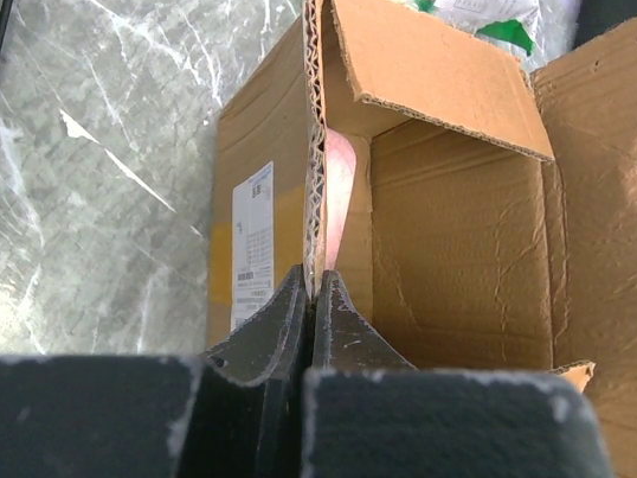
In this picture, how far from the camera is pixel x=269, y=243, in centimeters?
21.6 centimeters.
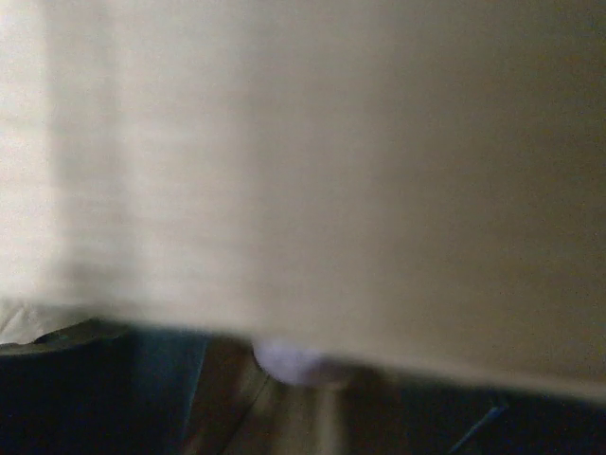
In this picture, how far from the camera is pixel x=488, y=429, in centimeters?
5.8 centimeters.
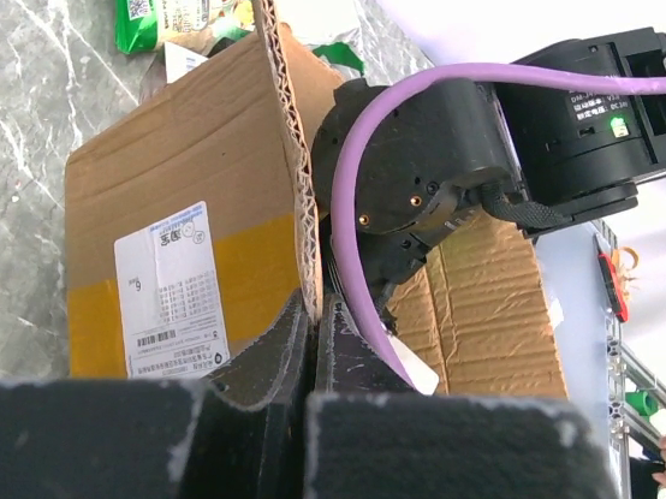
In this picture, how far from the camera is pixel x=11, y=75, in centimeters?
34.1 centimeters.
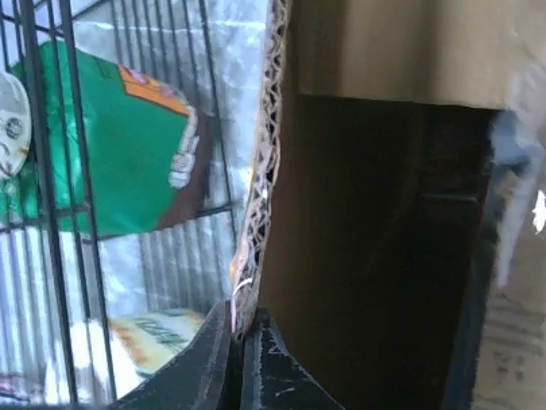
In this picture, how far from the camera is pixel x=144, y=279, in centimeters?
46.9 centimeters.
